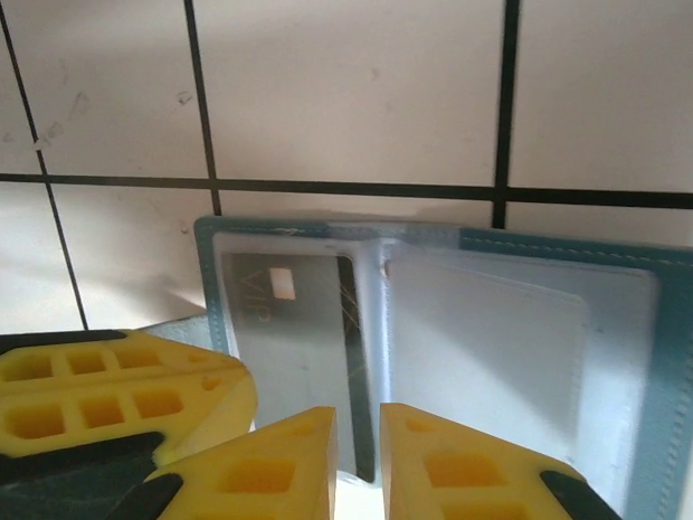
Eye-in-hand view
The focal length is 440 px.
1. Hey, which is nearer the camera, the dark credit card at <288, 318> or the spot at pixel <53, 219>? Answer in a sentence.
Of the dark credit card at <288, 318> and the spot at pixel <53, 219>, the one in front from the camera's view is the dark credit card at <288, 318>.
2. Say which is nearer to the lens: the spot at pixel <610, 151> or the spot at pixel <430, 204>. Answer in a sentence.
Measured from the camera, the closer of the spot at pixel <610, 151> and the spot at pixel <430, 204> is the spot at pixel <610, 151>.
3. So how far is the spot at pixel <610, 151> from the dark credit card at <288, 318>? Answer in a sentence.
The estimated distance from the dark credit card at <288, 318> to the spot at pixel <610, 151> is 10.7 centimeters.
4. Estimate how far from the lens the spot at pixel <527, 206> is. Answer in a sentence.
Seen from the camera, the spot at pixel <527, 206> lies at a depth of 11.7 centimeters.
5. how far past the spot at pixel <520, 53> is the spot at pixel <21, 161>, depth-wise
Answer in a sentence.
The distance from the camera to the spot at pixel <21, 161> exceeds that to the spot at pixel <520, 53> by 9.9 centimeters.
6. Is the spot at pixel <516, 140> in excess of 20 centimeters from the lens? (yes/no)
no
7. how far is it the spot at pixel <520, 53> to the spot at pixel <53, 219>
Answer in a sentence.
The distance of the spot at pixel <520, 53> from the spot at pixel <53, 219> is about 21.2 centimeters.
